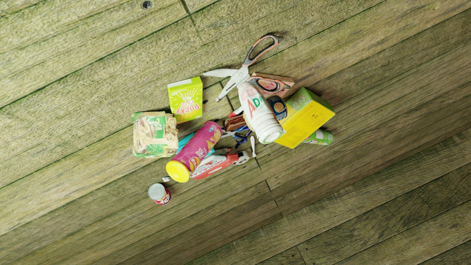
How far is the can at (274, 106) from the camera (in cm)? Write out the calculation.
Opposite edges: (245, 121), (285, 104)
Actual size across the line of sight ≈ 12.8 cm
Apparent size = √((285 - 245)² + (121 - 104)²) = 43 px
Focal length ≈ 340 px
Distance = focal length · actual size / apparent size = 340 · 12.8 / 43 = 101.2 cm
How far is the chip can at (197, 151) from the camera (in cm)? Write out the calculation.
Opposite edges: (219, 126), (171, 177)
Actual size across the line of sight ≈ 20.3 cm
Apparent size = √((219 - 171)² + (177 - 126)²) = 70 px
Distance = focal length · actual size / apparent size = 340 · 20.3 / 70 = 98.6 cm
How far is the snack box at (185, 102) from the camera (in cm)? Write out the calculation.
Opposite edges: (185, 79), (185, 121)
Actual size across the line of sight ≈ 11.1 cm
Apparent size = 121 - 79 = 42 px
Distance = focal length · actual size / apparent size = 340 · 11.1 / 42 = 89.9 cm
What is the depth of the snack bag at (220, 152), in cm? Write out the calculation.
Opposite edges: (206, 156), (230, 148)
Actual size across the line of sight ≈ 9.6 cm
Apparent size = √((230 - 206)² + (156 - 148)²) = 25 px
Distance = focal length · actual size / apparent size = 340 · 9.6 / 25 = 130.6 cm
